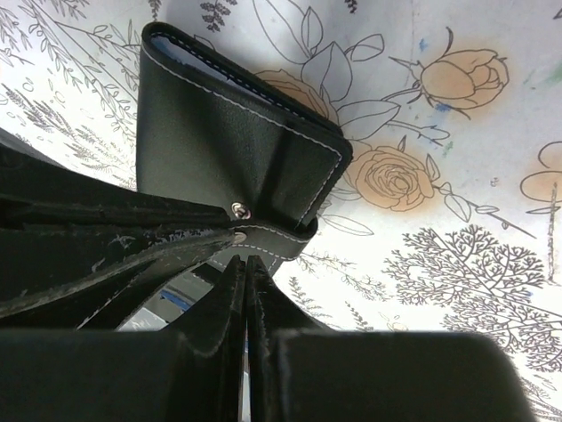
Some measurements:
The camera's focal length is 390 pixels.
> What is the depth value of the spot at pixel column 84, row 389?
about 0.029m
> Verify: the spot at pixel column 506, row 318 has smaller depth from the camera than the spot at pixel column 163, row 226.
nope
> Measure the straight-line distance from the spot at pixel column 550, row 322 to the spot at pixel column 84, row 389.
about 0.162m
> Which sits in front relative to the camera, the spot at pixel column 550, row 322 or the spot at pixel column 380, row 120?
the spot at pixel column 380, row 120
